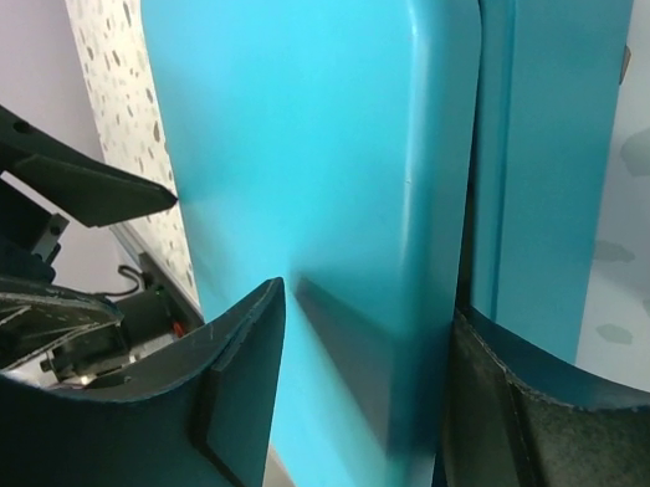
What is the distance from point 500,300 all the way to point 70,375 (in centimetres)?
54.4

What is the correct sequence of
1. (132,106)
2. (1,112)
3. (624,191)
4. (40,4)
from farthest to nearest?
1. (40,4)
2. (132,106)
3. (1,112)
4. (624,191)

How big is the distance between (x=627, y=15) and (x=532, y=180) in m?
0.053

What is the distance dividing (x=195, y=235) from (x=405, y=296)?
0.165 m

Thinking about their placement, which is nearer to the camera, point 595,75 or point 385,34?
point 385,34

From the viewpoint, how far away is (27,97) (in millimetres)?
695

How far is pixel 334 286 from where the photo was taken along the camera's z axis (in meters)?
0.132

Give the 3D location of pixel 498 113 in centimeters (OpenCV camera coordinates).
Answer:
(3.7, -2.8, 10.1)

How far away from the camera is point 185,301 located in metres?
0.600

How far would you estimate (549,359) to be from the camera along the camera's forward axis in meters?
0.083

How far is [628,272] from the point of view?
0.474 ft

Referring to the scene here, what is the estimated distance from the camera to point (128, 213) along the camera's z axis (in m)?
0.268

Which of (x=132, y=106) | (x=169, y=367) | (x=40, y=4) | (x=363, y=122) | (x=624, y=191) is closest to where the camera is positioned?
(x=169, y=367)

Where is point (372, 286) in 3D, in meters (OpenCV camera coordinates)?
(0.011, 0.010, 0.115)

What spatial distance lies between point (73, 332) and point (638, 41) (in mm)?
244

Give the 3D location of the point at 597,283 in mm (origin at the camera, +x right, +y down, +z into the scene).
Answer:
(89, 13, 154)

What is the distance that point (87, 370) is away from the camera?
55.1cm

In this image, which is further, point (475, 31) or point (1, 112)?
point (1, 112)

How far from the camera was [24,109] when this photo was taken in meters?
0.698

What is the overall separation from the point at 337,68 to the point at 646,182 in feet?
0.309

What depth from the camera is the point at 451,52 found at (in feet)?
0.285

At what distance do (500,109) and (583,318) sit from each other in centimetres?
9.7

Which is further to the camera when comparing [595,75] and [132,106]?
[132,106]
